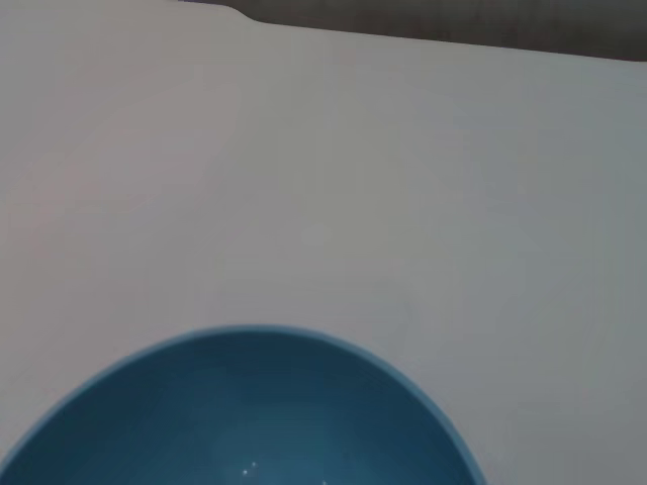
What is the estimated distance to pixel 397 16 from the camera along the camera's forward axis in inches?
20.50

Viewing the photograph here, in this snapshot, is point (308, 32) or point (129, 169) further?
point (308, 32)

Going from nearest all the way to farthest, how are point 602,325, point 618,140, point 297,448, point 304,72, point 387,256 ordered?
point 297,448 → point 602,325 → point 387,256 → point 618,140 → point 304,72

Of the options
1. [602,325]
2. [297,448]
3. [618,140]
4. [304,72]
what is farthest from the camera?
[304,72]

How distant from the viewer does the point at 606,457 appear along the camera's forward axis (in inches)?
9.52

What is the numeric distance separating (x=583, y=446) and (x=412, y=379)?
0.072m

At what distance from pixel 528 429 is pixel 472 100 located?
246 mm

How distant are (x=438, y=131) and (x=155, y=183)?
186mm

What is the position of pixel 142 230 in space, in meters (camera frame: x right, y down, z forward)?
(-0.110, -0.008, 0.360)

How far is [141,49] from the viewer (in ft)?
1.712

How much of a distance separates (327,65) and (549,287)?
10.26 inches

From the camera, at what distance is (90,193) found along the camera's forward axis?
390 mm

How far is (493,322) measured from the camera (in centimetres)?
29.1

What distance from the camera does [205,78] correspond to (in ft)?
1.570

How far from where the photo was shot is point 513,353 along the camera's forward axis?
27.9 cm

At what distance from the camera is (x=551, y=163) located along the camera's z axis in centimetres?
36.9

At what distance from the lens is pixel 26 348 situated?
306mm

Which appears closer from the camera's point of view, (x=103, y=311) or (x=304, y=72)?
(x=103, y=311)

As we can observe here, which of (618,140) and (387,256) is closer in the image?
(387,256)

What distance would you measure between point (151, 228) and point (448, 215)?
17.3 cm

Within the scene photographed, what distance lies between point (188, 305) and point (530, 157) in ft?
0.725

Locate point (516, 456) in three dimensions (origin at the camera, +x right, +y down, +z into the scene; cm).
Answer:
(7.4, 8.4, 24.5)

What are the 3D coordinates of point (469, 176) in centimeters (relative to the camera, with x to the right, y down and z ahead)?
(8.3, -4.1, 36.8)
